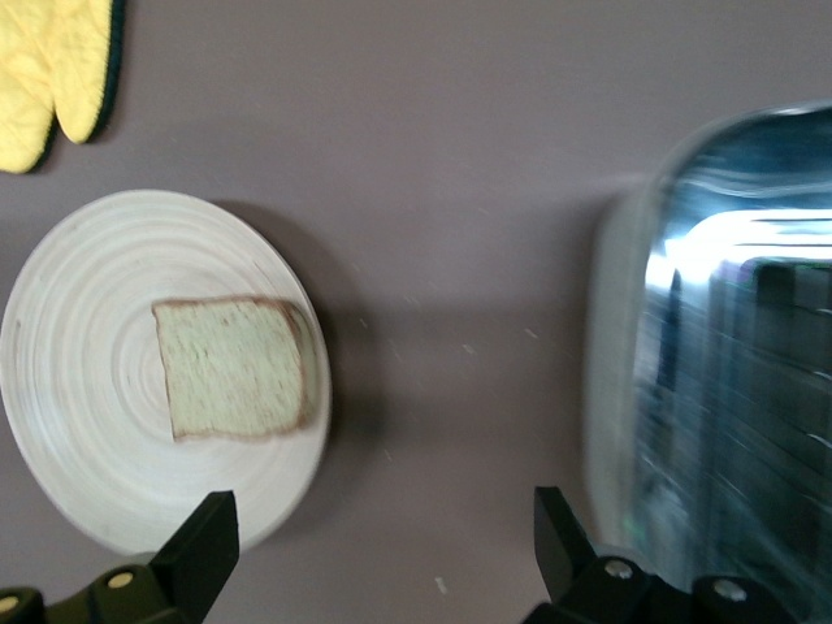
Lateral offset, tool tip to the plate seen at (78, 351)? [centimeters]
Maybe 29.1 cm left.
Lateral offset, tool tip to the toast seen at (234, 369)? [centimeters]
Maybe 13.6 cm left.
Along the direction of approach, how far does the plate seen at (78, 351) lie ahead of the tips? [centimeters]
Around 28.6 cm forward.
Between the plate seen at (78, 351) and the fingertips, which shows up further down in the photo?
The fingertips are further down in the photo.
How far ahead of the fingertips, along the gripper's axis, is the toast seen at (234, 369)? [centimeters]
24.2 cm.
